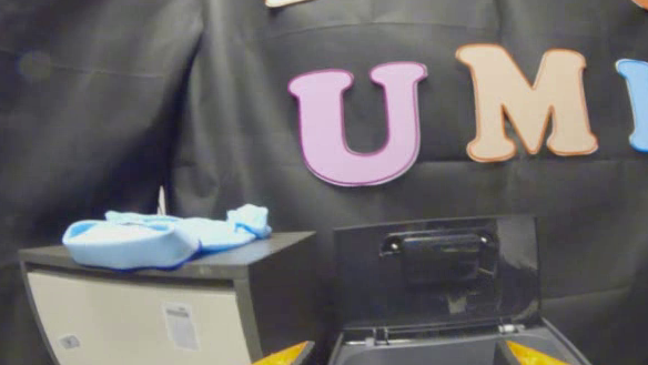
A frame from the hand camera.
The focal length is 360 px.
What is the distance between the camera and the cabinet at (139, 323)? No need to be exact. Maybe 0.31 metres.
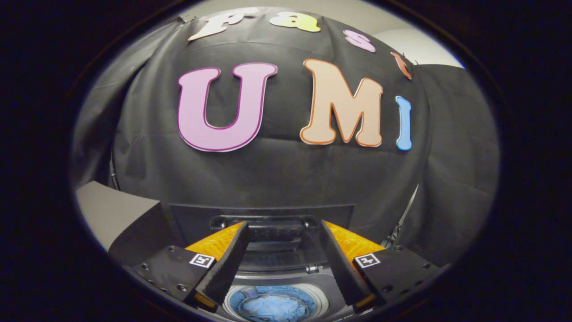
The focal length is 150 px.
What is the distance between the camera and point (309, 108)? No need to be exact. Maybe 0.37 metres.
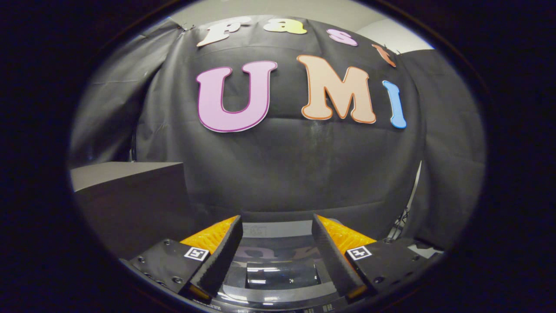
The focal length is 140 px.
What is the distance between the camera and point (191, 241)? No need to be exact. Maybe 0.07 metres.
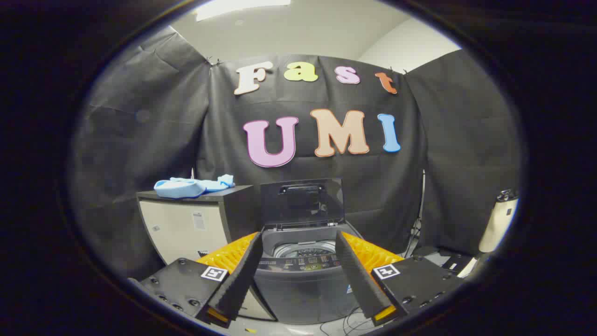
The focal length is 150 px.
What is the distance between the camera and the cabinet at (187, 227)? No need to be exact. Maybe 0.29 metres.
